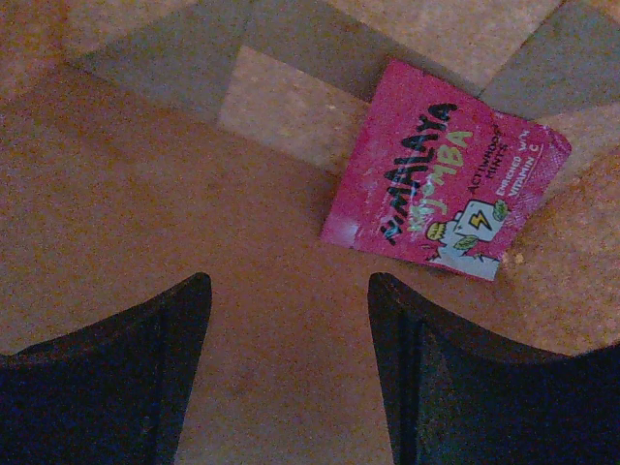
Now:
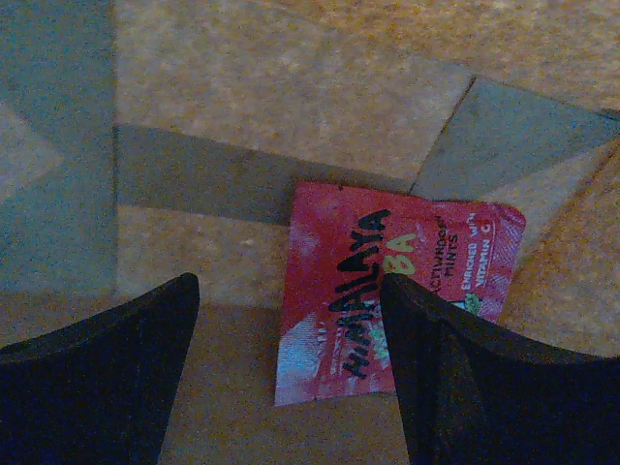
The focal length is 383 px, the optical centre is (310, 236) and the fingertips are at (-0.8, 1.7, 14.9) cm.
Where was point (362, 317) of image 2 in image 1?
[408, 192]
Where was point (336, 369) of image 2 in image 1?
[374, 229]
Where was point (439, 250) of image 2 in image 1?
[488, 153]
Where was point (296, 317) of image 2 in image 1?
[354, 177]
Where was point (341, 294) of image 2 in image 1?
[397, 166]
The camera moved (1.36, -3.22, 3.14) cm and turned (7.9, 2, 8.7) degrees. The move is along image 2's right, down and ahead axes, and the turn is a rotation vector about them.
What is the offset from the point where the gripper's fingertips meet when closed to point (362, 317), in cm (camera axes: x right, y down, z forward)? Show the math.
In image 1: (408, 192)
Lens distortion: small
Without the rotation = (408, 192) rotated by (-7.9, -2, -8.7) degrees = (389, 232)
Parallax in y = 232 - 317 = -85 px
Pixels from centre = 232 - 236 = -4 px
Depth = (focal length * move down - pixels from centre * move ahead) / parallax = (383 * (-3.22) - (-4) * 3.14) / (-85) = (-1233.26 - (-12.56)) / (-85) = -1220.7 / (-85) = 14.4 cm
Right of the camera = (x - centre x) * depth / focal length = (362 - 310) * 14.4 / 383 = 2.0 cm
Down from the camera = (y - centre y) * depth / focal length = (317 - 236) * 14.4 / 383 = 3.0 cm
From the fingertips = (right, down, depth) - fingertips = (2.0, 3.0, 14.4) - (-0.8, 1.7, 14.9) = (2.8, 1.3, -0.5) cm
Between the fingers? maybe
